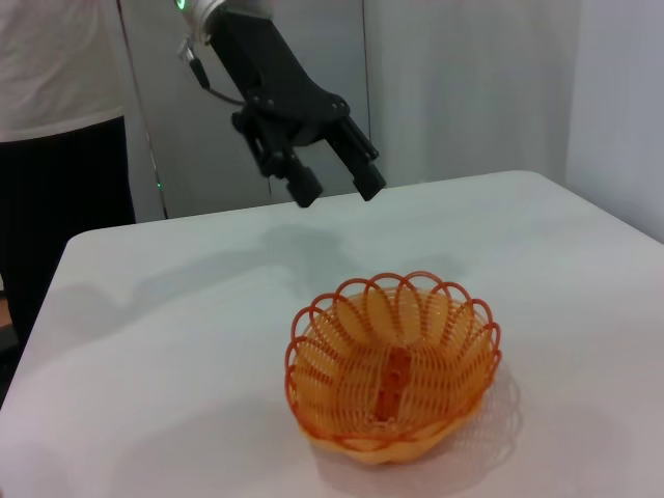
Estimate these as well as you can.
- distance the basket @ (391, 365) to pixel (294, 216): 34.3 cm
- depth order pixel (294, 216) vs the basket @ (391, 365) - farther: pixel (294, 216)
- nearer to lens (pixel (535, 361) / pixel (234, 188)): pixel (535, 361)
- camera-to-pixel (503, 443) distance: 41.0 cm
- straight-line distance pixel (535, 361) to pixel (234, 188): 166.1 cm
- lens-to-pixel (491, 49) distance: 123.8 cm
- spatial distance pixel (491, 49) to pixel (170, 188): 116.8 cm
